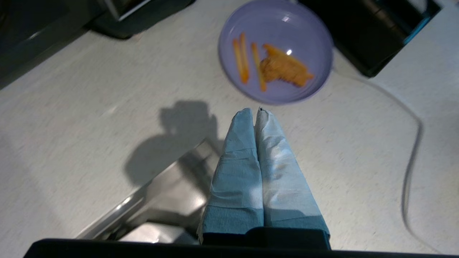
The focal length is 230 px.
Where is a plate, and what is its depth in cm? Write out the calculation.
Location: (278, 22)
Edges: (218, 52), (332, 52)
Size in the image = 332 − 218 = 114 px
True size ≈ 19.5 cm
Depth = focal length × true size ÷ size in the image = 230 × 19.5 ÷ 114 = 39.3 cm
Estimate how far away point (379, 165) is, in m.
0.403
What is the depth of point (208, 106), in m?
0.373
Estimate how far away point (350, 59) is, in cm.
42.5
